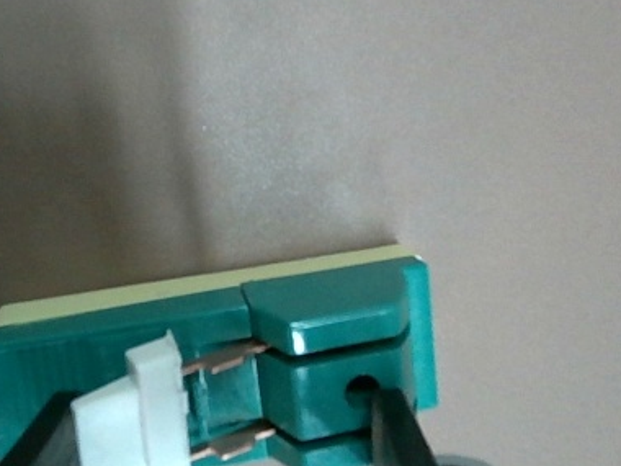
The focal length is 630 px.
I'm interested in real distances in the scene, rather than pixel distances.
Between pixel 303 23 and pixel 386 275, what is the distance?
7.6 centimetres

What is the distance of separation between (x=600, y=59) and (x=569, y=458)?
13.6 centimetres

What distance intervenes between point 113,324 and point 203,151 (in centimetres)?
5.5

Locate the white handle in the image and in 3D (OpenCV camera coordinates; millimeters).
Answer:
[134, 429], at (-40, 45, 144)

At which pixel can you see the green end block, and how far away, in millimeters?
(339, 363), 151 millimeters

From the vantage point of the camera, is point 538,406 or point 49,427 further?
point 538,406

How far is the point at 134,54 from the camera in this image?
171 mm

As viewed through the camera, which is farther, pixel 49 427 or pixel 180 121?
pixel 180 121

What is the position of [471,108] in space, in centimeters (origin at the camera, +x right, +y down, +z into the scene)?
(5.0, -3.9, 19.8)

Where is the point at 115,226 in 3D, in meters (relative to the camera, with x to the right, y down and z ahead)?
(-0.056, -0.002, 0.179)

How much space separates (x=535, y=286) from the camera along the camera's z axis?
0.702 ft

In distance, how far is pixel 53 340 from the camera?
152 mm

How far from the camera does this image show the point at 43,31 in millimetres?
165

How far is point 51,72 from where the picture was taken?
0.17 metres

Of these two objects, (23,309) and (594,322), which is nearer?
(23,309)

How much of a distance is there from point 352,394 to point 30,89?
0.384ft

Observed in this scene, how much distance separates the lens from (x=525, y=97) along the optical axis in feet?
0.66

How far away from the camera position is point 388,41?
0.616ft

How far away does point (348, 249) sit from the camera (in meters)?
0.20
